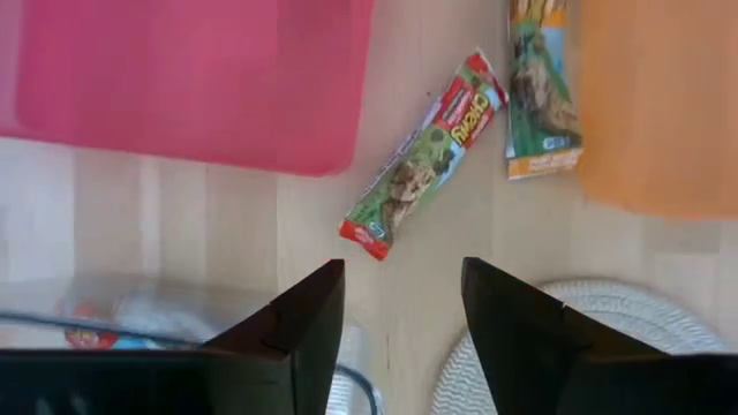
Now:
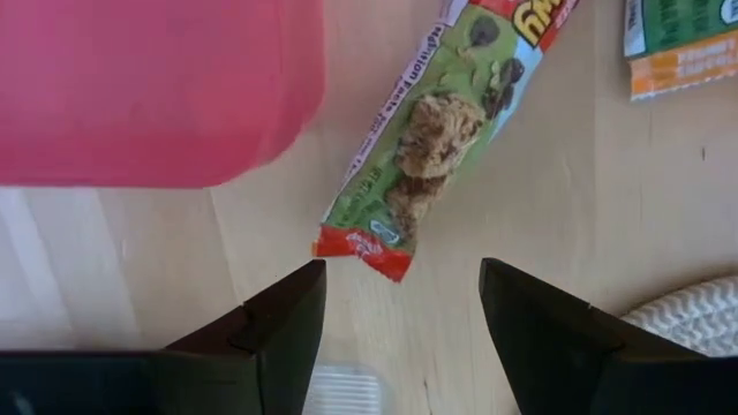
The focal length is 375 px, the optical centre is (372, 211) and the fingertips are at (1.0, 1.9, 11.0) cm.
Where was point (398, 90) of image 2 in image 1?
[393, 156]
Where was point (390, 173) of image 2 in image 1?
[385, 195]
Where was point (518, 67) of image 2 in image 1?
[452, 154]
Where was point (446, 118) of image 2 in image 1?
[416, 172]
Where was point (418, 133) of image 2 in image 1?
[401, 177]
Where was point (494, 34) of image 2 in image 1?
[441, 137]
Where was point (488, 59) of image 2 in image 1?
[438, 148]
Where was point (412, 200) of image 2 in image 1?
[394, 211]
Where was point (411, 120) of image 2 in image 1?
[398, 171]
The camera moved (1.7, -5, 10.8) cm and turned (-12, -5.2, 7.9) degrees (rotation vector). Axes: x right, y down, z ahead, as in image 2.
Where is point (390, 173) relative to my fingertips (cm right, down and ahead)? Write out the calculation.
Match in image 1: (385, 195)
Lens distortion: small
With the camera's turn undone = (385, 195) rotated by (12, 5.2, -7.9) degrees = (412, 110)
Shift in y = 110 - 173 = -63 px
Pixels from centre = 110 - 211 = -101 px
Depth = (focal length × move down - pixels from centre × move ahead) / shift = (375 × (-5) - (-101) × 10.8) / (-63) = (-1875 - (-1090.8)) / (-63) = -784.2 / (-63) = 12.4 cm
Right of the camera = (x - centre x) × depth / focal length = (390 - 372) × 12.4 / 375 = 0.6 cm
Down from the camera = (y - centre y) × depth / focal length = (173 - 211) × 12.4 / 375 = -1.3 cm
From the fingertips = (right, down, depth) - fingertips = (0.6, -1.3, 12.4) - (1.0, 1.9, 11.0) = (-0.4, -3.2, 1.4) cm
Between the fingers? no
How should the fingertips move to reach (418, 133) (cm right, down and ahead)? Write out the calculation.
Match in image 1: (401, 177)
Lens distortion: small
With the camera's turn undone = (401, 177) rotated by (12, 5.2, -7.9) degrees = (427, 88)
Shift in y = 88 - 133 = -45 px
Pixels from centre = 88 - 211 = -123 px
Depth = (focal length × move down - pixels from centre × move ahead) / shift = (375 × (-5) - (-123) × 10.8) / (-45) = (-1875 - (-1328.4)) / (-45) = -546.6 / (-45) = 12.1 cm
Right of the camera = (x - centre x) × depth / focal length = (418 - 372) × 12.1 / 375 = 1.5 cm
Down from the camera = (y - centre y) × depth / focal length = (133 - 211) × 12.1 / 375 = -2.5 cm
From the fingertips = (right, down, depth) - fingertips = (1.5, -2.5, 12.1) - (1.0, 1.9, 11.0) = (0.5, -4.4, 1.1) cm
Between the fingers? no
